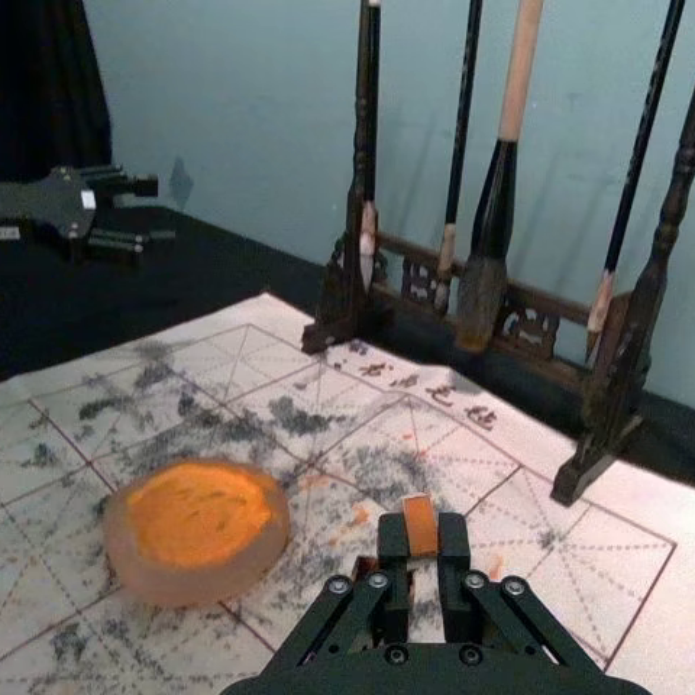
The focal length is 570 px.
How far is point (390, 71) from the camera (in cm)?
54.3
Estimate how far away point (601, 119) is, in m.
0.434
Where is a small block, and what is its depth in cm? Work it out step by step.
Position in the image: (419, 507)
Endpoints: (417, 497), (425, 554)
Size in the image = √((425 − 417)² + (554 − 497)²) = 58 px
Real size ≈ 1.5 cm
Depth = focal length × real size ÷ size in the image = 570 × 1.5 ÷ 58 = 14.7 cm
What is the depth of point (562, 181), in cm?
46.9
